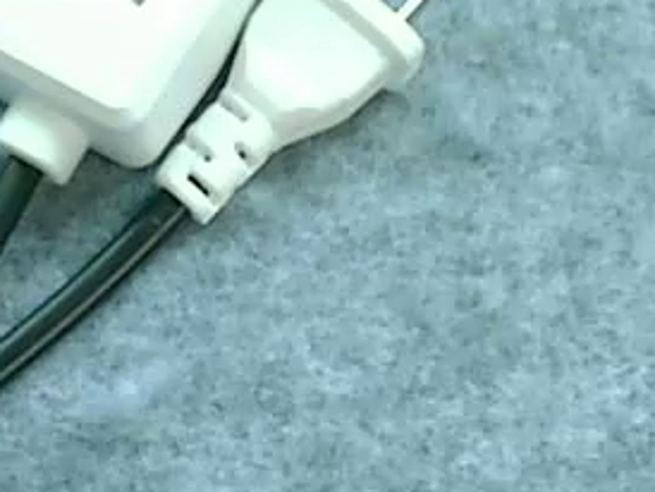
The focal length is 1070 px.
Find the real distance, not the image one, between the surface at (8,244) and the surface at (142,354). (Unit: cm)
2.6

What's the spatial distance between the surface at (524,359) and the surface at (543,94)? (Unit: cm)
4.4

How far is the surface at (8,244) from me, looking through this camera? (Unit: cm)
16.0

